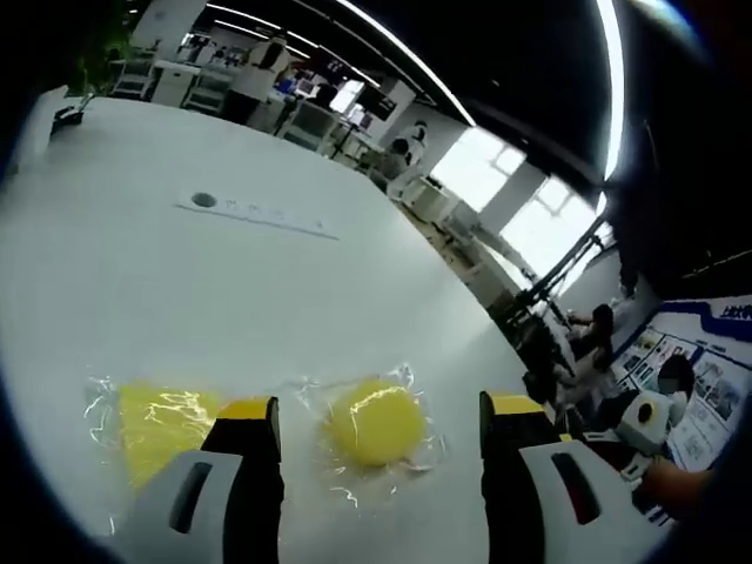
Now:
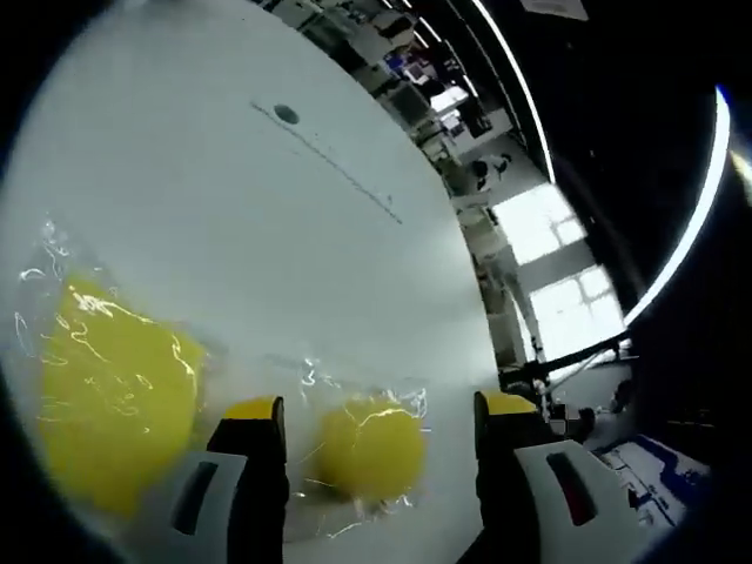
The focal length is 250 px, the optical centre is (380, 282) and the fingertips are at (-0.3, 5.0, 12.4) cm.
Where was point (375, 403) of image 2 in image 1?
[364, 387]
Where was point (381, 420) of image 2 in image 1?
[374, 400]
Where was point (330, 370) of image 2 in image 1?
[320, 378]
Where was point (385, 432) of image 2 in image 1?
[381, 411]
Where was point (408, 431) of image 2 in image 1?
[402, 404]
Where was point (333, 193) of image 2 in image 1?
[269, 245]
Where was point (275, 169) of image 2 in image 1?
[216, 250]
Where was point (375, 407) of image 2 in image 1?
[365, 390]
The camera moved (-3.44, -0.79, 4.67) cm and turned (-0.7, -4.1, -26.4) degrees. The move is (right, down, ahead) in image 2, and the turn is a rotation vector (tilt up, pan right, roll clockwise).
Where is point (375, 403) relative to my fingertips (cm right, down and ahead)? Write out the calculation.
Same point in image 1: (364, 387)
Lens distortion: too large to triangulate
Estimated depth ≈ 15.5 cm
Right of the camera ≈ -0.3 cm
Down from the camera ≈ 8.2 cm
From the fingertips = (right, down, depth) - fingertips = (-0.3, 8.2, 15.5) - (-0.3, 5.0, 12.4) = (0.0, 3.2, 3.1) cm
Is that point where the fingertips would close? no
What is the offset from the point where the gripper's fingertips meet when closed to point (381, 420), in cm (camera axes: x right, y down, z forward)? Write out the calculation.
Same point in image 1: (374, 400)
Lens distortion: too large to triangulate
Estimated depth ≈ 14.3 cm
Right of the camera ≈ 0.1 cm
Down from the camera ≈ 8.9 cm
From the fingertips = (right, down, depth) - fingertips = (0.1, 8.9, 14.3) - (-0.3, 5.0, 12.4) = (0.4, 3.9, 1.9) cm
Is that point where the fingertips would close? no
